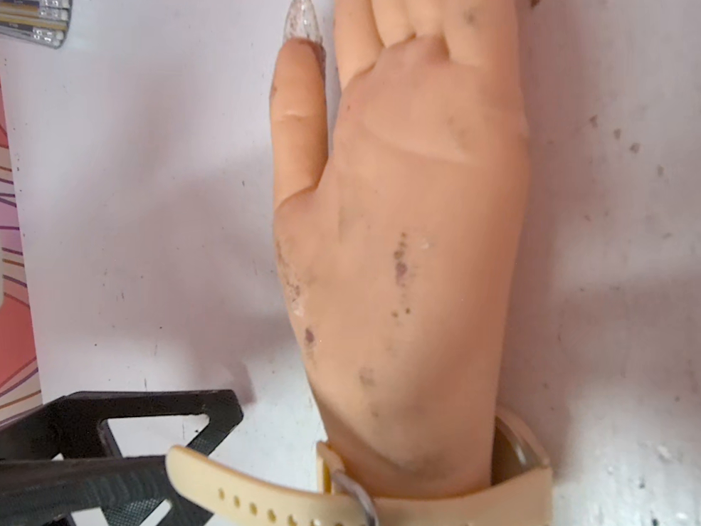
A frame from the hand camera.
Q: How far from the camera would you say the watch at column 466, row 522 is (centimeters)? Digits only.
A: 10.9
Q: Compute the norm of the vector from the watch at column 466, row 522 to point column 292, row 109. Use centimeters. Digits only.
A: 12.4
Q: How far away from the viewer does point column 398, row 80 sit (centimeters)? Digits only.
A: 11.6
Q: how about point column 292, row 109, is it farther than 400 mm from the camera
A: No.
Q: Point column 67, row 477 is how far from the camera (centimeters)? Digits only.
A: 13.7
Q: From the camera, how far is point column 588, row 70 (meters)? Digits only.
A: 0.114
